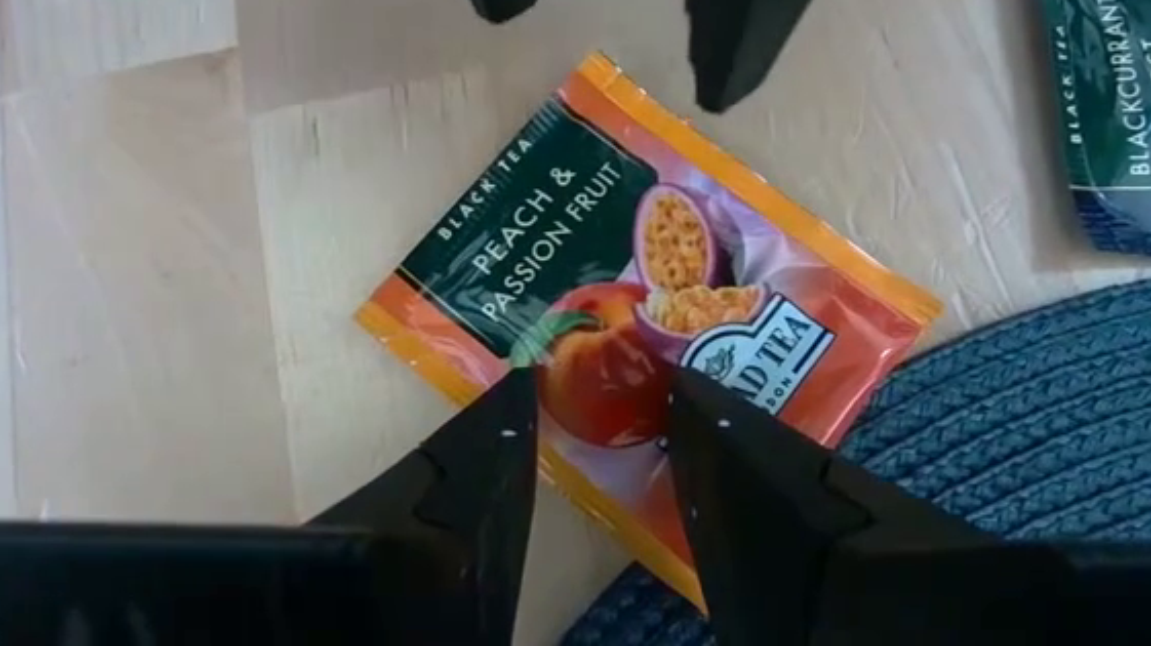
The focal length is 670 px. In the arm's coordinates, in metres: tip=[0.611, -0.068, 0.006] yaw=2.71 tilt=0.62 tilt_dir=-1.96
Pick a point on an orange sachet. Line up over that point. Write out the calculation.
Orange sachet: at (579, 347)
Where the gripper would land: (604, 399)
Error right in the picture: about -0.004 m
Error up in the picture: about 0.008 m
Picture right, in the arm's axes = (cos(yaw), sin(yaw)) = (cos(2.71), sin(2.71)) = (-0.908, 0.418)
Picture up, in the arm's axes = (-sin(yaw), cos(yaw)) = (-0.418, -0.908)
Move = error right * picture right + error up * picture up = -0.004 * (-0.908, 0.418) + 0.008 * (-0.418, -0.908) = (0.000, -0.009) m
New position = tip + move = (0.611, -0.068) + (0.000, -0.009) = (0.611, -0.077) m
Length of the move = sqrt(0.000^2 + (-0.009)^2) = 0.009 m
Lined up to begin with (within 0.02 m)? 0.009 < 0.02, so yes
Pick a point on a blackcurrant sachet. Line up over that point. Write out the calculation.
Blackcurrant sachet: at (1123, 81)
Where the gripper would land: (604, 399)
Error right in the picture: about 0.093 m
Error up in the picture: about 0.054 m
Picture right, in the arm's axes = (cos(yaw), sin(yaw)) = (cos(2.71), sin(2.71)) = (-0.908, 0.418)
Picture up, in the arm's axes = (-sin(yaw), cos(yaw)) = (-0.418, -0.908)
Move = error right * picture right + error up * picture up = 0.093 * (-0.908, 0.418) + 0.054 * (-0.418, -0.908) = (-0.107, -0.010) m
New position = tip + move = (0.611, -0.068) + (-0.107, -0.010) = (0.504, -0.078) m
Length of the move = sqrt((-0.107)^2 + (-0.010)^2) = 0.107 m
Lined up to begin with (within 0.02 m)? 0.107 >= 0.02, so no
